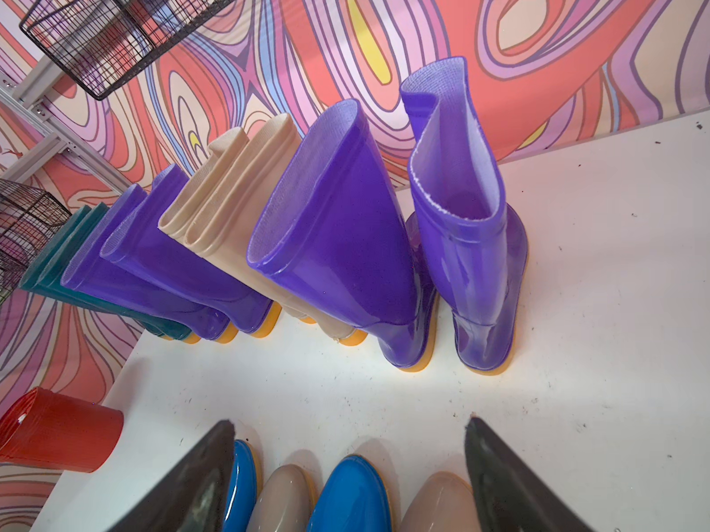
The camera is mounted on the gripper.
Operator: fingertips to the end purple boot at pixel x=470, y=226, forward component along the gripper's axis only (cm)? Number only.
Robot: 7
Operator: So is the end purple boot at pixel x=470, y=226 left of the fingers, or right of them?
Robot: right
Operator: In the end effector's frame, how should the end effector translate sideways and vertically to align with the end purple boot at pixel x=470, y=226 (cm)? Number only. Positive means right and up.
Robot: 5, 4
